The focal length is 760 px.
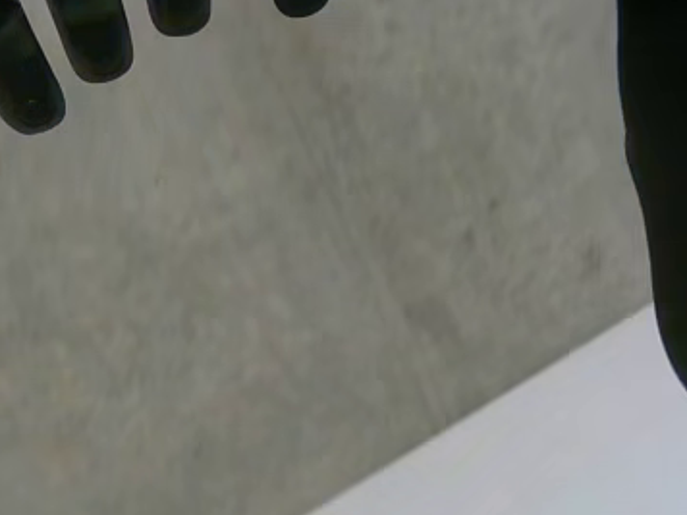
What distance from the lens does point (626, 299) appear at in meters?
0.774

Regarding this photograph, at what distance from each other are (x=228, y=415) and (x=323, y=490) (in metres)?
0.112

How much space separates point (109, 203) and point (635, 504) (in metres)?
0.444

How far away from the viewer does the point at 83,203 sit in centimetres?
60.3

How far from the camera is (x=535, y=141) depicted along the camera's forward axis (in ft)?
2.413

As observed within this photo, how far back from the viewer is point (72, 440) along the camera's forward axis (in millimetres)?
602

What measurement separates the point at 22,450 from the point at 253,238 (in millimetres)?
255

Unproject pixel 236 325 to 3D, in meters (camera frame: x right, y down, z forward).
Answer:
(-0.092, 0.058, 0.644)

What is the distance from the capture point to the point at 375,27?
2.227 feet

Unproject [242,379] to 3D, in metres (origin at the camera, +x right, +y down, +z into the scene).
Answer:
(-0.087, 0.105, 0.647)

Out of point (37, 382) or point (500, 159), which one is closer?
point (37, 382)

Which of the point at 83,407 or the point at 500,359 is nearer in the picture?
the point at 83,407

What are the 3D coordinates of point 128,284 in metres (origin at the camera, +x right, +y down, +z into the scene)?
(-0.176, 0.023, 0.615)

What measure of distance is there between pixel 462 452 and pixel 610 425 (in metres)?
0.130

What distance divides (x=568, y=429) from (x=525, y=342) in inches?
5.67

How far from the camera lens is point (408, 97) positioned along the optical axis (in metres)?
0.691

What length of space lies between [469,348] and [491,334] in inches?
1.00

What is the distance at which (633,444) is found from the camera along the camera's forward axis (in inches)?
21.04

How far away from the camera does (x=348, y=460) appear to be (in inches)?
26.69

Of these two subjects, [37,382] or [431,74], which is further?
[431,74]

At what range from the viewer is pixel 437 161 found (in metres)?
0.702
